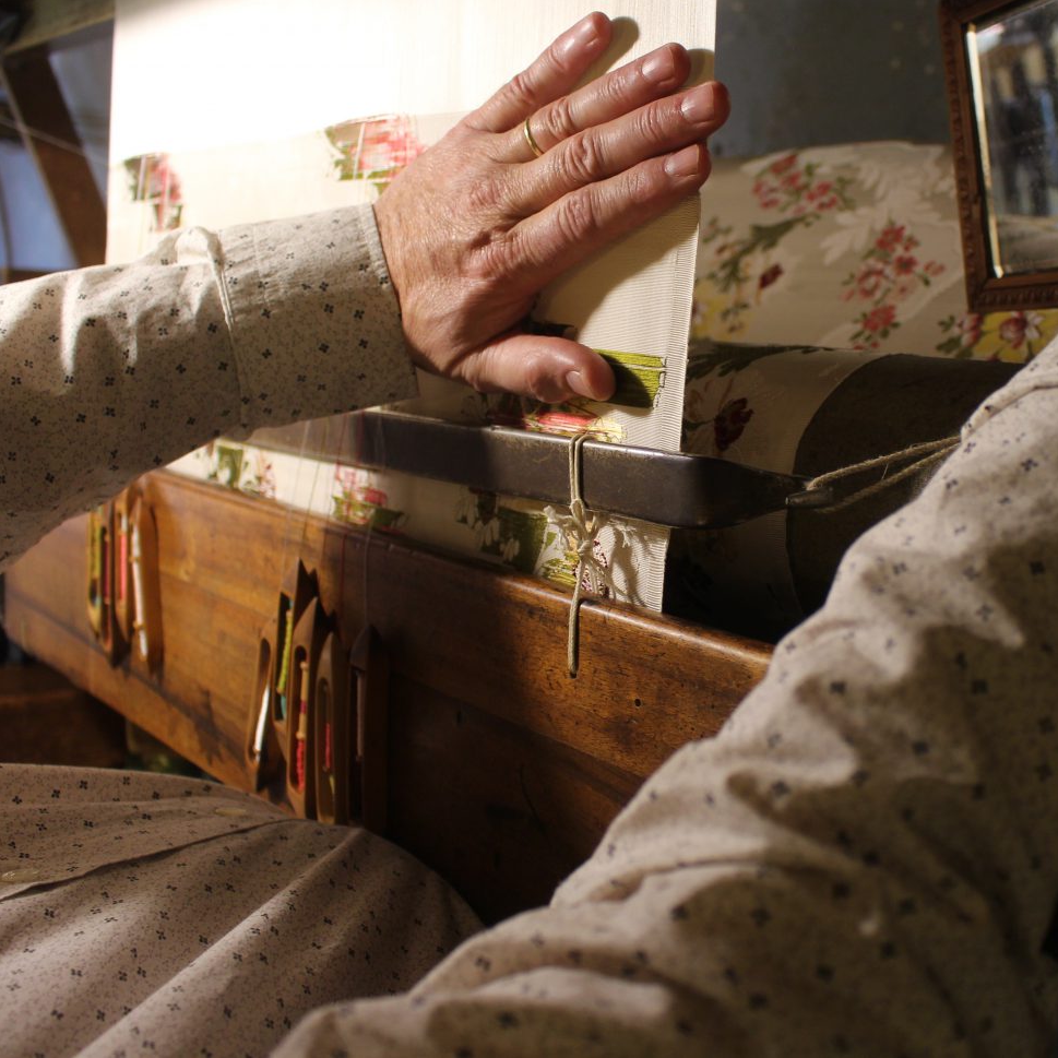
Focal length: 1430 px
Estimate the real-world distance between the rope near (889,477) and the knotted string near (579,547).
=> 8.2 inches
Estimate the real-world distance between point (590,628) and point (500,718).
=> 4.6 inches
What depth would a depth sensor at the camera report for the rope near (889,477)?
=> 30.1 inches
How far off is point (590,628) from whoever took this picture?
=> 32.6 inches
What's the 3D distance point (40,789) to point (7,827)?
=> 2.1 inches
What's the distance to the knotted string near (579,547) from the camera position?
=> 34.0 inches
